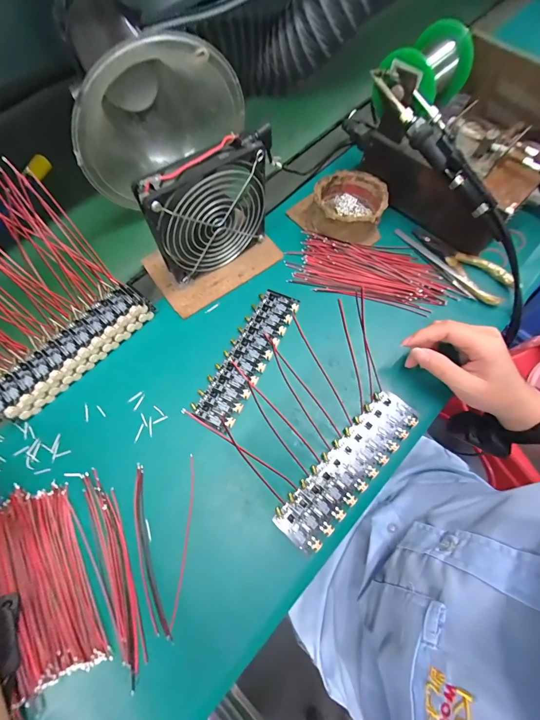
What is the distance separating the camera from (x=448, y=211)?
0.36 m

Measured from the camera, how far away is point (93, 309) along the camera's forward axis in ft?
1.09

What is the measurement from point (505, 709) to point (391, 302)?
318mm

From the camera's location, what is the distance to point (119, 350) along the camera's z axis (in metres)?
0.34

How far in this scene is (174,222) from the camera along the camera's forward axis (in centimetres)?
28.3

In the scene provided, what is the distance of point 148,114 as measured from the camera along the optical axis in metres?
0.38

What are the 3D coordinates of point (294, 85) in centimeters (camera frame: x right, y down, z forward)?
(3.7, -41.4, 48.0)

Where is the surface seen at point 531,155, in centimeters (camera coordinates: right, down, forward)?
(28.0, -21.9, 34.1)

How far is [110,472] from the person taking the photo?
297mm

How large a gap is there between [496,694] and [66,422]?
1.202 ft

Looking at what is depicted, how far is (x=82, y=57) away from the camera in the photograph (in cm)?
34.0

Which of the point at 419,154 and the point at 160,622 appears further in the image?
the point at 419,154

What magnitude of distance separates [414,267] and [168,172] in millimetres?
287

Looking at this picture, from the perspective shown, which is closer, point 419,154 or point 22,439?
point 22,439

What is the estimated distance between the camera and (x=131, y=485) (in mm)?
292

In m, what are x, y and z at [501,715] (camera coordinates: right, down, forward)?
(0.111, 0.171, 0.153)

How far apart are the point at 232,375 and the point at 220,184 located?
0.588ft

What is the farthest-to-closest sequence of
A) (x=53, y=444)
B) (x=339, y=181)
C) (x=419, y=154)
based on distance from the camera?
(x=339, y=181) → (x=419, y=154) → (x=53, y=444)

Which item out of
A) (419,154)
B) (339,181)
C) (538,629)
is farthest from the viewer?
(339,181)

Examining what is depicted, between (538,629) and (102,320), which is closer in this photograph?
(538,629)

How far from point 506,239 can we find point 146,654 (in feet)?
1.63

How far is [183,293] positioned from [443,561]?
1.144ft

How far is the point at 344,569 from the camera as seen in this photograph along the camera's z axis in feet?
1.29
